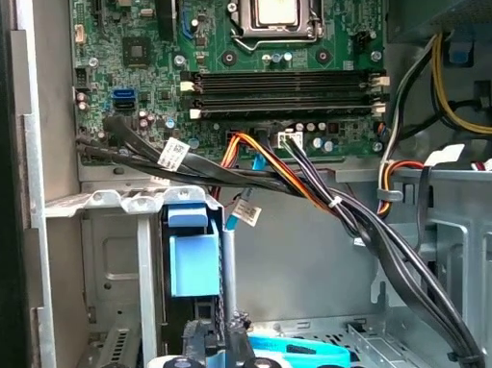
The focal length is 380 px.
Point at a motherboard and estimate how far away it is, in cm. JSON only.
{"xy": [202, 47], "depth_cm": 29.4}
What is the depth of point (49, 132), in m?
0.236
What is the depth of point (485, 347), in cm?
17.3
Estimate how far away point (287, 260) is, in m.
0.328
